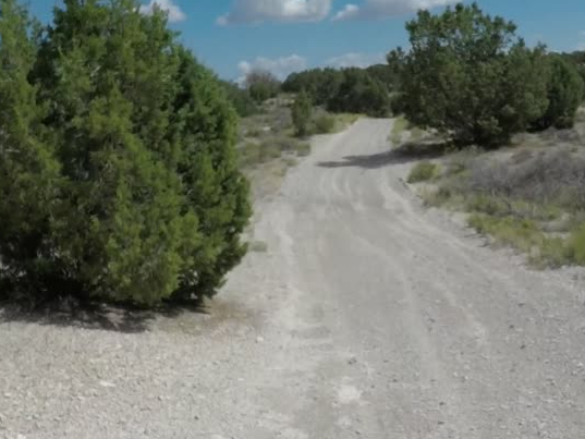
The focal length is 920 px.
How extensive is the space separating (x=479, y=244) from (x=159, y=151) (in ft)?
26.7

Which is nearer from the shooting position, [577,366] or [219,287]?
[577,366]

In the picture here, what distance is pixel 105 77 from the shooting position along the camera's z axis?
35.2 feet

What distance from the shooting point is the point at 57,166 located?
10.3 m

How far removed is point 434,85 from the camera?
38.6 metres

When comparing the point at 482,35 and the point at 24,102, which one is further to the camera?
the point at 482,35

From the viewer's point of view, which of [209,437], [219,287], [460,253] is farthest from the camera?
[460,253]

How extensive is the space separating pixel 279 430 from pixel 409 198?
18146 millimetres

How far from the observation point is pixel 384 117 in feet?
226

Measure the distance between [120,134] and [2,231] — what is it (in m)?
1.77

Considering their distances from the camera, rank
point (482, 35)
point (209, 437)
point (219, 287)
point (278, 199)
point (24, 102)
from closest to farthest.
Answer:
point (209, 437)
point (24, 102)
point (219, 287)
point (278, 199)
point (482, 35)

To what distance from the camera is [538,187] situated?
23.3m

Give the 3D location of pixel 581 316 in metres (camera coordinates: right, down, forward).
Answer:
(3.60, 1.21, 11.21)

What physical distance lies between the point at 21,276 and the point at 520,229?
10101mm

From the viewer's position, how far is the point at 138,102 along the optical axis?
11.0 metres

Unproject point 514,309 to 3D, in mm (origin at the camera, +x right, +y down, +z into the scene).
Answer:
(2923, 1191, 11919)

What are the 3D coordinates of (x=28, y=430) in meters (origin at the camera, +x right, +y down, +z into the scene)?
(-2.05, 1.67, 7.56)

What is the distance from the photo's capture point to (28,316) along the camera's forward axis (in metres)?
10.6

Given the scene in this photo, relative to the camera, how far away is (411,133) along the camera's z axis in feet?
160

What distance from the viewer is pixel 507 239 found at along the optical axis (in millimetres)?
16875

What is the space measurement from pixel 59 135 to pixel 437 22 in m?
31.3

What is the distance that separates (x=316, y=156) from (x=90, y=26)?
29443 mm

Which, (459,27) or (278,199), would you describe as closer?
(278,199)
